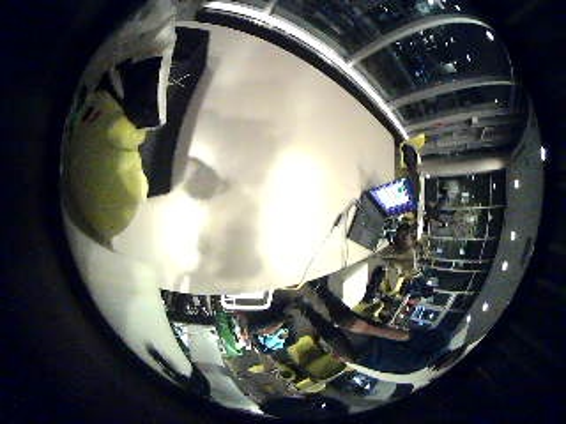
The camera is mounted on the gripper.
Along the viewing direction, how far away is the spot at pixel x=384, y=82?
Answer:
The camera is 176.7 cm from the spot at pixel x=384, y=82.
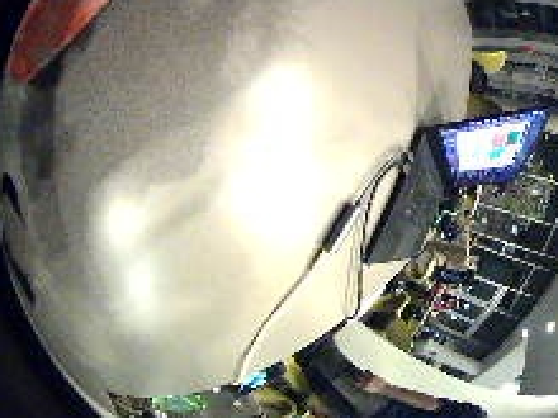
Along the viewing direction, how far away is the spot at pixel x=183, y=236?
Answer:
The camera is 13.5 cm from the spot at pixel x=183, y=236.
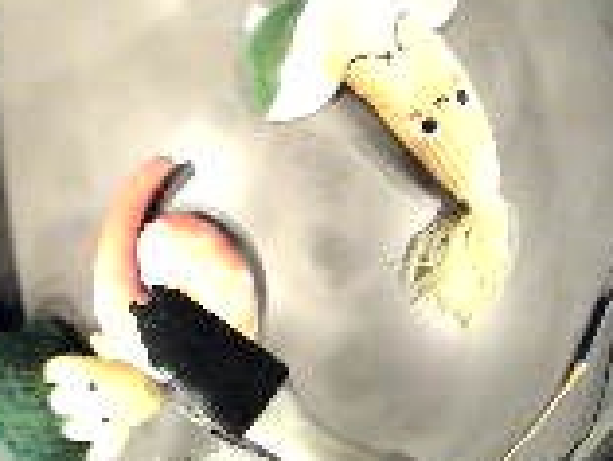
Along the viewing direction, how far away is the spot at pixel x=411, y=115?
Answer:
The camera is 16.6 cm from the spot at pixel x=411, y=115.
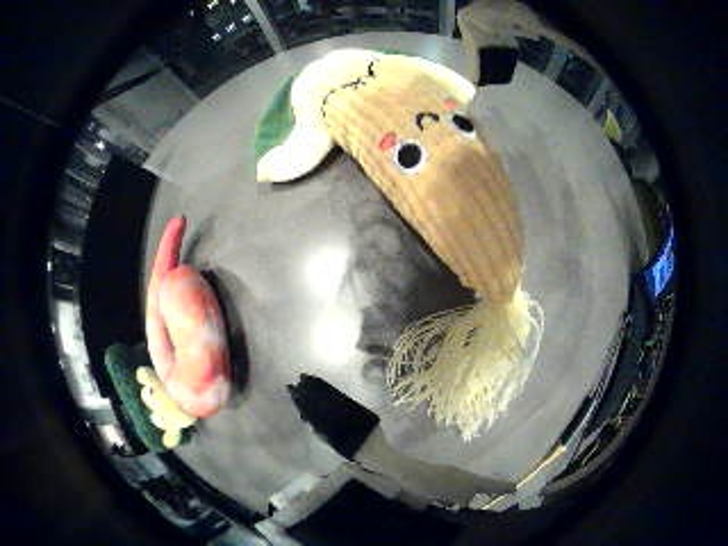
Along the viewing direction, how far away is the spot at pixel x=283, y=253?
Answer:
The camera is 10.5 cm from the spot at pixel x=283, y=253.
